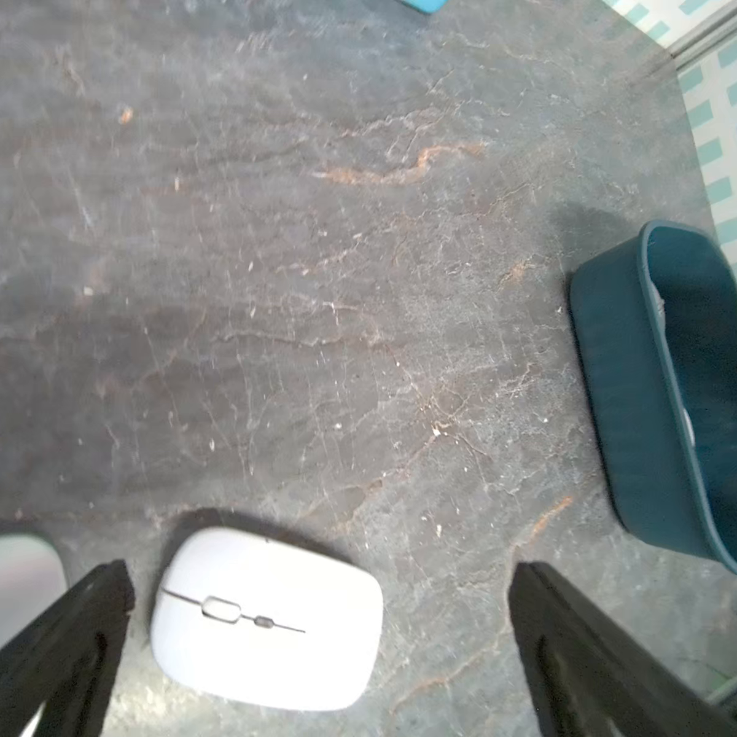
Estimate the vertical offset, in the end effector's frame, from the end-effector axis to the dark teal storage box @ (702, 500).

4.3 inches down

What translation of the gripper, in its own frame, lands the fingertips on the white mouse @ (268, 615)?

0.7 inches to the left; 3.1 inches down; 1.8 inches forward

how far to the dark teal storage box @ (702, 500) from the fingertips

about 12.1 inches

